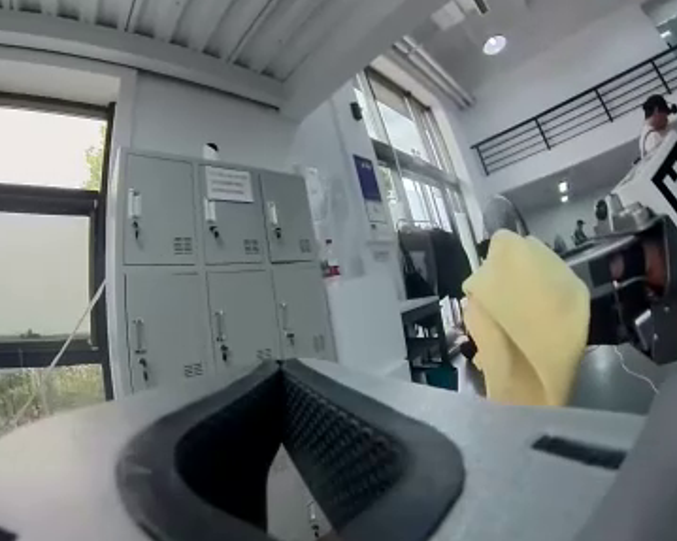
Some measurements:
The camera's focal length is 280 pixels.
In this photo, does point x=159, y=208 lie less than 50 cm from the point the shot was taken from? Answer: No.
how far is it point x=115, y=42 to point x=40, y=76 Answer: Just about 50.8 cm.
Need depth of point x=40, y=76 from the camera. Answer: Looks like 81.6 cm.
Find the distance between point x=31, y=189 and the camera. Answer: Somewhere near 93.4 cm.
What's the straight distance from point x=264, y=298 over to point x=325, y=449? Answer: ~110.7 cm
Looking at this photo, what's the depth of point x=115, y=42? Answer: It's about 99.3 cm away.
